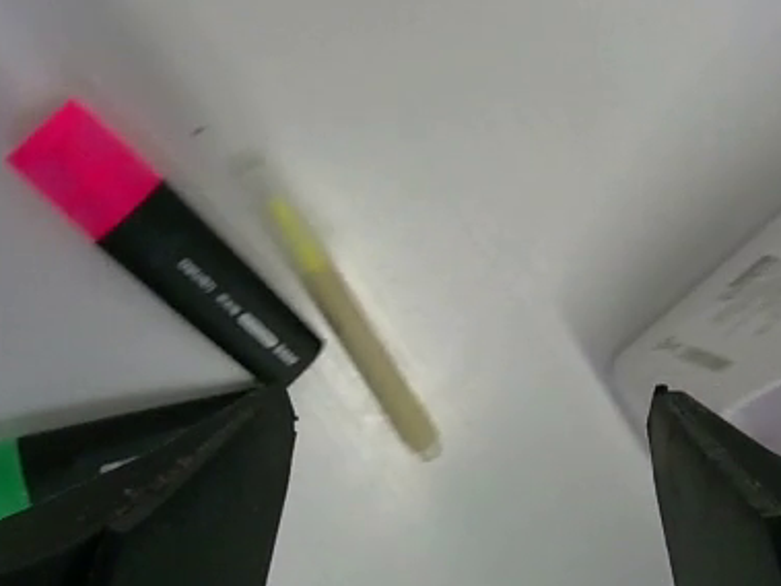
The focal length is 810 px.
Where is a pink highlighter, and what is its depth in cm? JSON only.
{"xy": [170, 234], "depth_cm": 23.7}
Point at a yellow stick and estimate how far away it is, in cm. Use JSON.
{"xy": [355, 329], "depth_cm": 27.8}
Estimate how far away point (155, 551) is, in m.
0.092
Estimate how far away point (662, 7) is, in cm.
31.0
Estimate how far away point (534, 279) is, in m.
0.307
